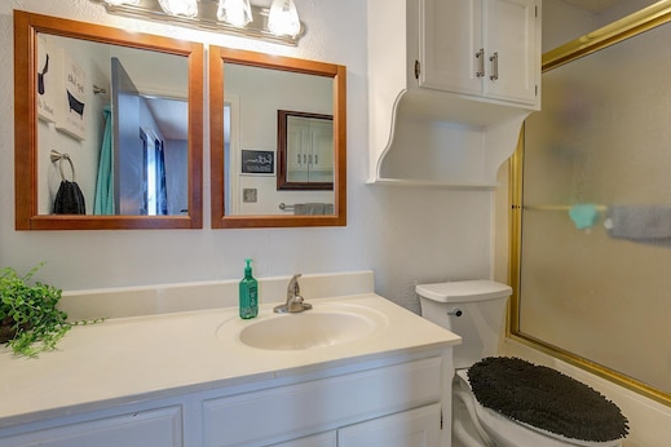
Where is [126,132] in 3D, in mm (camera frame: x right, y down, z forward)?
(-700, -305, 1069)

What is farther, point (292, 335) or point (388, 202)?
point (388, 202)

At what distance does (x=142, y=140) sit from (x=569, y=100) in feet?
6.29

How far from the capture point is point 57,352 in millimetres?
818

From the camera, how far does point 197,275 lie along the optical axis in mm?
1170

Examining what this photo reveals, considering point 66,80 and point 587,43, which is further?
point 587,43

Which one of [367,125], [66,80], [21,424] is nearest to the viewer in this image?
[21,424]

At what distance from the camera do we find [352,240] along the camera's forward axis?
4.51 feet

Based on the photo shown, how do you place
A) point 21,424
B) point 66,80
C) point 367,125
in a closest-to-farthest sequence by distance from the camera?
1. point 21,424
2. point 66,80
3. point 367,125

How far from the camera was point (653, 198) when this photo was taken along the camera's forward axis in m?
1.29

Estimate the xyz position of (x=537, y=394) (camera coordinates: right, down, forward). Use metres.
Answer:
(0.66, 0.56, 1.05)

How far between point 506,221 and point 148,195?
1.68 meters

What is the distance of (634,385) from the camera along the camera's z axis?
4.33 ft

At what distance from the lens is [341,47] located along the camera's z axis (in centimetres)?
133

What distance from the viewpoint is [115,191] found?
1.06 m

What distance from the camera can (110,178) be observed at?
3.45ft

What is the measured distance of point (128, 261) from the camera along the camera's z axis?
1090mm

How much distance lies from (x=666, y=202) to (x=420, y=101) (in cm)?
103

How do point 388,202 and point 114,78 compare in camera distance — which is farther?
point 388,202

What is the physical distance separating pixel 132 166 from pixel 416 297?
4.13ft

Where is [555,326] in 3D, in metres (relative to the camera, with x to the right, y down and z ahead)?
(1.11, 0.52, 1.63)

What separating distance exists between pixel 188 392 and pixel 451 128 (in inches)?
56.5

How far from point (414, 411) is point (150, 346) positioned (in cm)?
74
